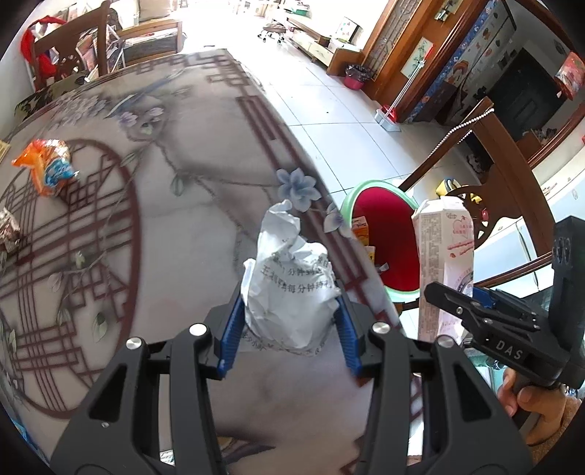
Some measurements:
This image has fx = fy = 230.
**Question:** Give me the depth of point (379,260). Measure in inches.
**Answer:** 22.7

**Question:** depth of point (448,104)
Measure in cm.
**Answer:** 204.5

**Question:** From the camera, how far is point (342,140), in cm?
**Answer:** 153.6

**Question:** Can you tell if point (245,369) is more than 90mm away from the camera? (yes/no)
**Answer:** Yes.

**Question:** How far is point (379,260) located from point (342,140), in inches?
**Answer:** 48.0

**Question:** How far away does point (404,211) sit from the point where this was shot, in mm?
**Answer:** 473

